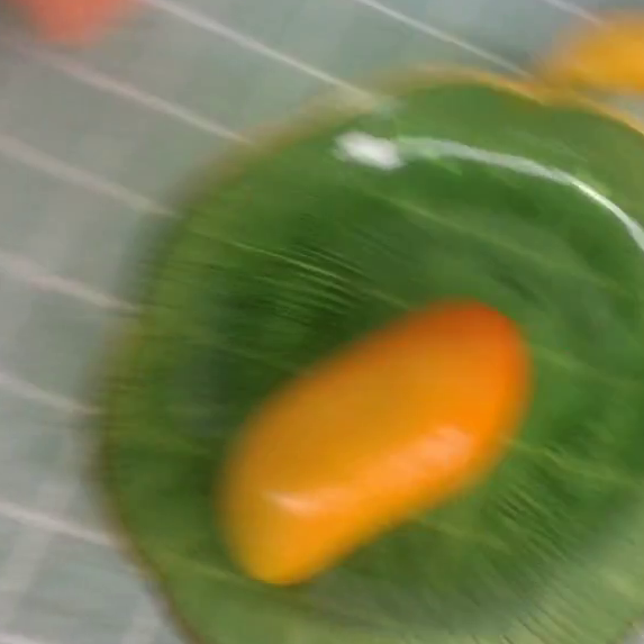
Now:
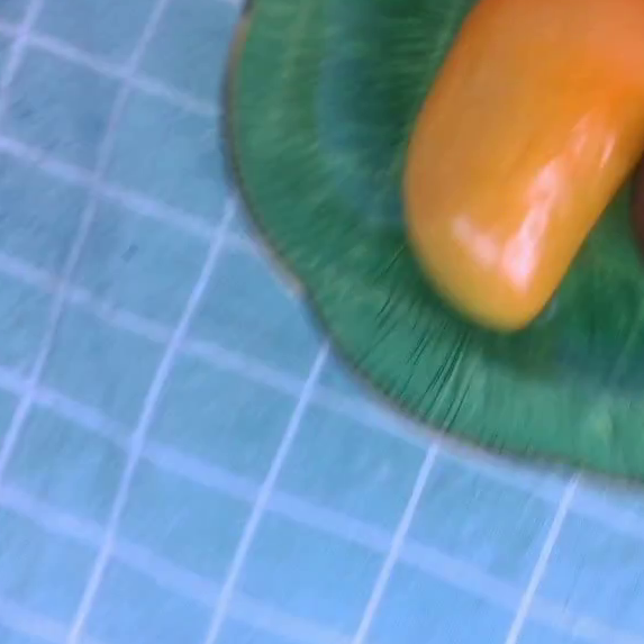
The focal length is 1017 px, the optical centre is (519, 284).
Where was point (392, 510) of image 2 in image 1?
out of view
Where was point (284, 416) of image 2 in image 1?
out of view
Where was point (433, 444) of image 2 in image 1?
out of view
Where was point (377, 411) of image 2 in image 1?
out of view
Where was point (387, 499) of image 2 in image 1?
out of view
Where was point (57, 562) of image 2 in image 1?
out of view
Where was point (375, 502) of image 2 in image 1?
out of view
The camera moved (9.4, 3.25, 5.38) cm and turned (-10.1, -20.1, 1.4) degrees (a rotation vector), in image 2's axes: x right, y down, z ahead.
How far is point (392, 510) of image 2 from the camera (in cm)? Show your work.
In image 1: out of view, so can't triangulate
Depth by eye ≈ 35.7 cm
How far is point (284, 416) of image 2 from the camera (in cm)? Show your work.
In image 1: out of view, so can't triangulate
Depth by eye ≈ 36.3 cm
